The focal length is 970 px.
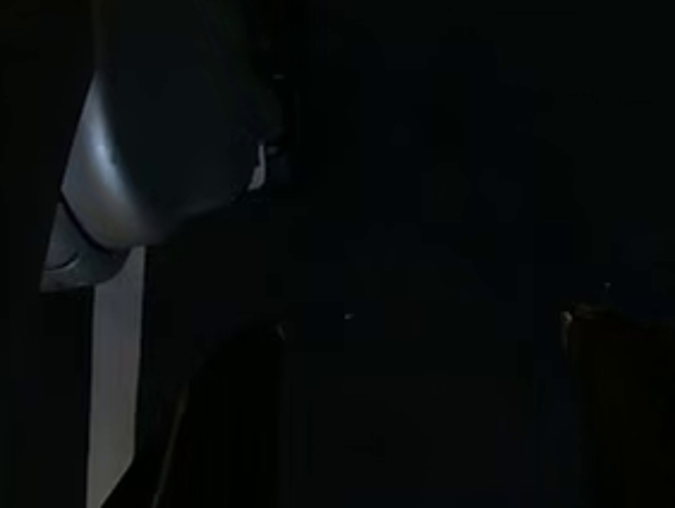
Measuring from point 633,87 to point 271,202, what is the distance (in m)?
0.232

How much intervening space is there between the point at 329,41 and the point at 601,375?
1.640 feet

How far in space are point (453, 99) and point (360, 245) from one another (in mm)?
108

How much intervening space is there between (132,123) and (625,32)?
1.336 ft

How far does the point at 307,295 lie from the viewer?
2.030 ft

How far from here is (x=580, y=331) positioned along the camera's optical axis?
0.327 feet

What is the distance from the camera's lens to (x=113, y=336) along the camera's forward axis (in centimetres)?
63.5

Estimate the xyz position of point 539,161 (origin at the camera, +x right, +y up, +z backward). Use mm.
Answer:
(125, 57, -593)

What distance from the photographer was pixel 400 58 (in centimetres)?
57.5

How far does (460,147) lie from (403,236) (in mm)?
66

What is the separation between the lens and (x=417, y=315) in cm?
62.3

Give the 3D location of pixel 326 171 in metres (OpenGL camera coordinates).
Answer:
(-0.007, 0.052, -0.594)

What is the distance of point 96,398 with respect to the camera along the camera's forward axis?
643 millimetres

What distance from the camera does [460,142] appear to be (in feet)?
1.935

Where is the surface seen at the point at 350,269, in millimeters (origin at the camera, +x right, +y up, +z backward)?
(8, -9, -613)

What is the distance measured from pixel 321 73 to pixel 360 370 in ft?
0.638

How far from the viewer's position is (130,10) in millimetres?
242

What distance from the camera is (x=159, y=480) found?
3.11 inches
